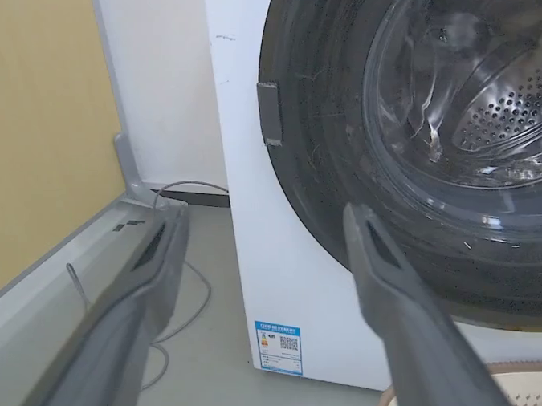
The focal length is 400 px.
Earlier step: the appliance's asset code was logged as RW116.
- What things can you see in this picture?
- There is a white washing machine with a round door, a blue and white label with a QR code, a grey cable, a yellowish panel and two grey gripper fingers.
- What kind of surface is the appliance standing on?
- It is standing on a plain grey floor.
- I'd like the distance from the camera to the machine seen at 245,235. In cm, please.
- Approx. 50.1 cm.
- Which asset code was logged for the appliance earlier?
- The asset code logged earlier was RW116.
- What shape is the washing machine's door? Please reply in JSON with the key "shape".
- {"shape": "round"}
